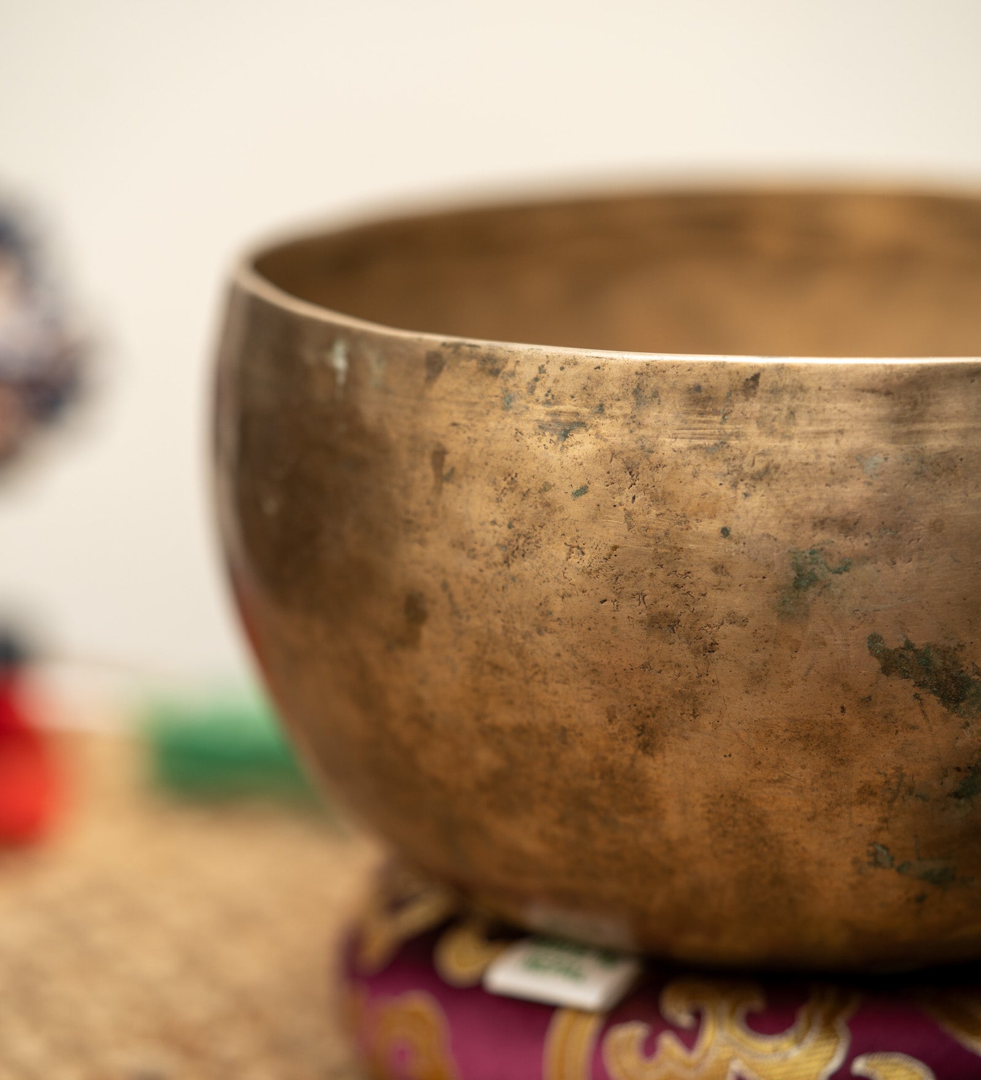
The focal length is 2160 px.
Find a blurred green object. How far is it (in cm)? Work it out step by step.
Pixel: (224, 750)
Edge pixels: (143, 724), (319, 797)
Size in pixels = sqrt((319 - 143)^2 + (797 - 724)^2) = 191 px
Actual size ≈ 4.1 cm
Depth = focal length * actual size / size in pixels = 2160 * 4.1 / 191 = 46.4 cm
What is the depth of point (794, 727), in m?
0.28
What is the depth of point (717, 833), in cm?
29.3
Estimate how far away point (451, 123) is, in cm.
49.9
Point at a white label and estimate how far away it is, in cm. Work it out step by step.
Pixel: (561, 974)
Edge pixels: (487, 969), (634, 979)
Size in pixels = sqrt((634 - 487)^2 + (979 - 969)^2) = 147 px
Actual size ≈ 2.3 cm
Depth = focal length * actual size / size in pixels = 2160 * 2.3 / 147 = 33.8 cm
